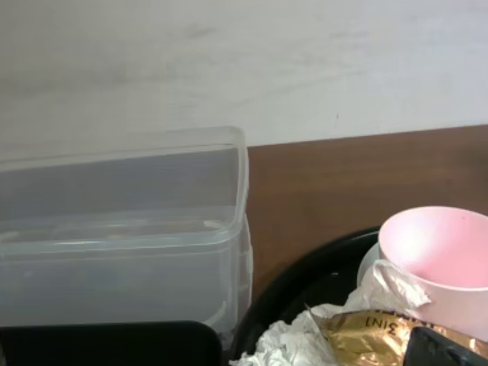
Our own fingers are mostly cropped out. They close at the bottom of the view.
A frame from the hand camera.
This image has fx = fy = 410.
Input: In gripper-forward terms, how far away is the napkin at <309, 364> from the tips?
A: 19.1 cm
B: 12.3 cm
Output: B
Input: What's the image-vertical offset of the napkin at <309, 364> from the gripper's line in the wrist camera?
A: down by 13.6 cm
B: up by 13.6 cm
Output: A
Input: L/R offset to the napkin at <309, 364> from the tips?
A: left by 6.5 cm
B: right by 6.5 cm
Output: B
